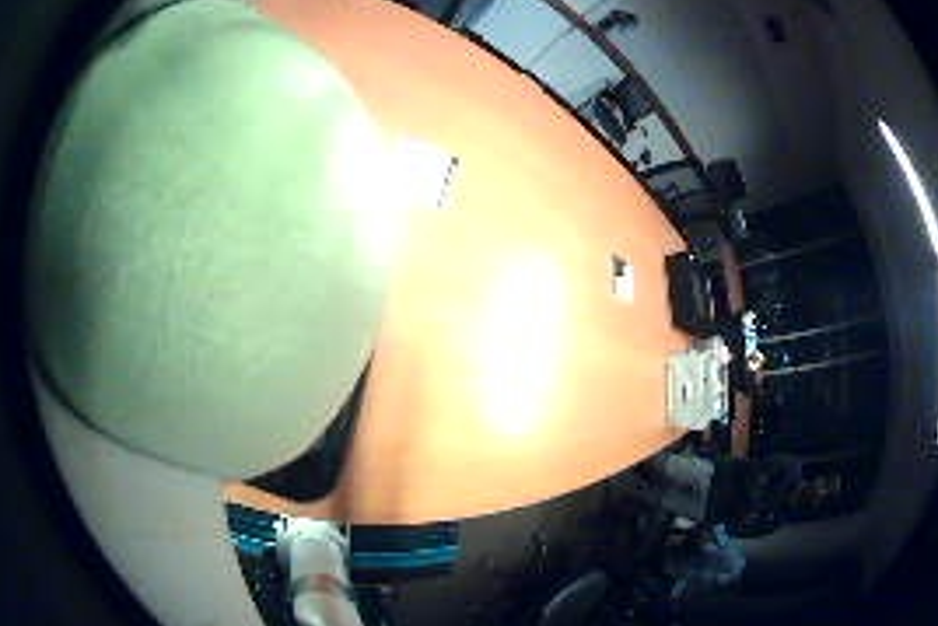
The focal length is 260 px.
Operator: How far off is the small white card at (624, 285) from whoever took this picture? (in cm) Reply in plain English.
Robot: Estimated at 92.4 cm.
